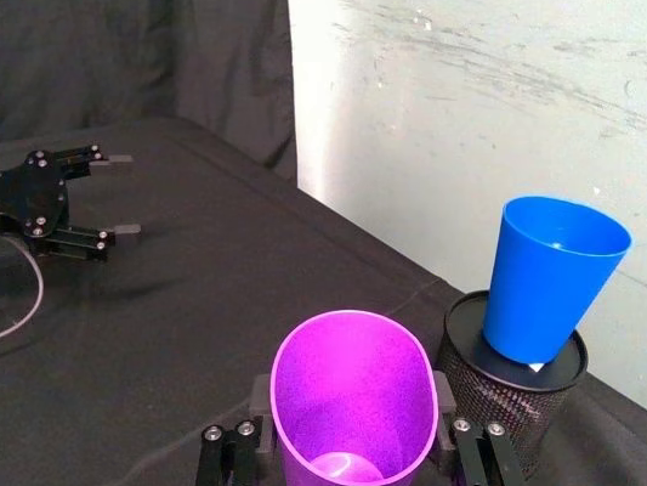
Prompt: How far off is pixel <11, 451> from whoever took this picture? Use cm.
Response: It's about 30.7 cm away.

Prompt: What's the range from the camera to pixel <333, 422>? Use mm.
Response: I'd say 184 mm.

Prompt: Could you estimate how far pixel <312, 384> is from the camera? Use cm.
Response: About 17.5 cm from the camera.

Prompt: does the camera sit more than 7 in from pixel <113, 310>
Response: yes

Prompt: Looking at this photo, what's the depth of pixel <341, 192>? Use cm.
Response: Roughly 104.6 cm from the viewpoint.

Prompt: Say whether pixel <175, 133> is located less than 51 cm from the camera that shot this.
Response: no

